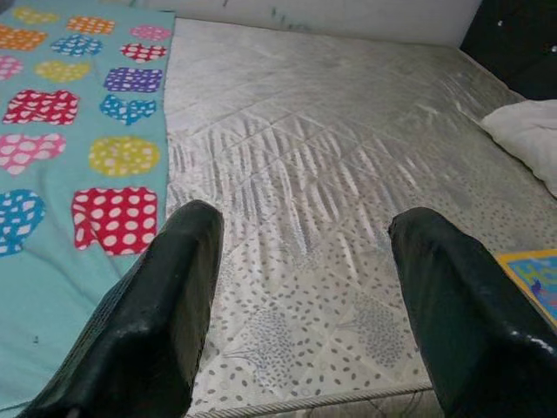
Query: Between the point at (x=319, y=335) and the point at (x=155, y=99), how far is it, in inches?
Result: 27.2 inches.
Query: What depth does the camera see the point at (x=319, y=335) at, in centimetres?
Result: 49.3 centimetres.
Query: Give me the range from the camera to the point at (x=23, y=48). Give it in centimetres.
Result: 93.5 centimetres.
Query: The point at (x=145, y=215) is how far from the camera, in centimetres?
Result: 59.7 centimetres.
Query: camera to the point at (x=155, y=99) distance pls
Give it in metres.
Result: 0.871 metres.
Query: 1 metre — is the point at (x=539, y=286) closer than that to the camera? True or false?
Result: True.
